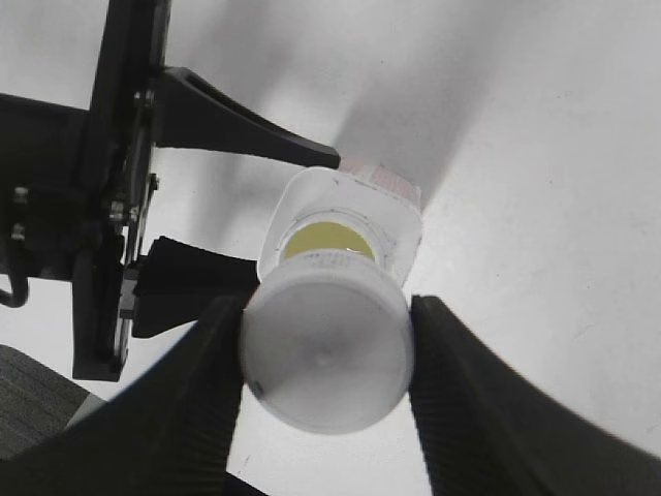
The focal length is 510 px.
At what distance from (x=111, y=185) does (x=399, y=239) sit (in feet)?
0.337

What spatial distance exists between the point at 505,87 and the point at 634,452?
224mm

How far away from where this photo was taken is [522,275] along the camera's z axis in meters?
0.276

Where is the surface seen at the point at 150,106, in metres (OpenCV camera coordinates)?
(-0.063, -0.042, 0.175)

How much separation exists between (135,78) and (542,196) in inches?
7.95

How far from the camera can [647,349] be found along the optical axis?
27.2cm

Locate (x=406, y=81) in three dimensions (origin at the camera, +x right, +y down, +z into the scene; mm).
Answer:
(39, -78, 267)

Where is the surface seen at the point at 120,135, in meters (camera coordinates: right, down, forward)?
(-0.073, -0.032, 0.175)

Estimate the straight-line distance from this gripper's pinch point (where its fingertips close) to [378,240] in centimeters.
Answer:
5.7

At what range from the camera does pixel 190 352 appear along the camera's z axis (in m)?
0.091

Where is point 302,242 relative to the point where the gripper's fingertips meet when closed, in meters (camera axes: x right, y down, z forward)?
(-0.009, -0.021, 0.044)

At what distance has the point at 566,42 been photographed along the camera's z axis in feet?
0.812

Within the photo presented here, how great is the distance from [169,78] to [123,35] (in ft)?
0.064

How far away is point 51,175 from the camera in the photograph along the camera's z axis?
164 millimetres

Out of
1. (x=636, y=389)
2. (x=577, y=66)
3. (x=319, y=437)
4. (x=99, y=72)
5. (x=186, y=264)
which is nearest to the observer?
(x=99, y=72)

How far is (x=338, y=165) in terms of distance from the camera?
7.89 inches

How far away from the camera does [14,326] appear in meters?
0.348

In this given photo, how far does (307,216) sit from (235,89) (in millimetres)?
139

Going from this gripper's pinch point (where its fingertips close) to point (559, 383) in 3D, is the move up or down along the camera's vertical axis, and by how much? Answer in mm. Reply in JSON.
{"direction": "down", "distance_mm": 60}

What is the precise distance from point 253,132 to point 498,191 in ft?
0.474

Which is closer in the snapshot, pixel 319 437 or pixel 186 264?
pixel 186 264

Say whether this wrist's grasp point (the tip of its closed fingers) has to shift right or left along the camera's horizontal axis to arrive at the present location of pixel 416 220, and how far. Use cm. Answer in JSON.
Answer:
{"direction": "right", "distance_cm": 3.3}

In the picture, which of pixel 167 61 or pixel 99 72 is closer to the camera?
pixel 99 72

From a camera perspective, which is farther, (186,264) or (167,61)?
(167,61)

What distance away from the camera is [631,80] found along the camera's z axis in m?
0.246

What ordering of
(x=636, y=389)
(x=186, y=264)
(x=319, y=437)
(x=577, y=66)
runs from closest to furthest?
(x=186, y=264) → (x=577, y=66) → (x=636, y=389) → (x=319, y=437)

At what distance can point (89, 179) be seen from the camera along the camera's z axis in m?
0.169
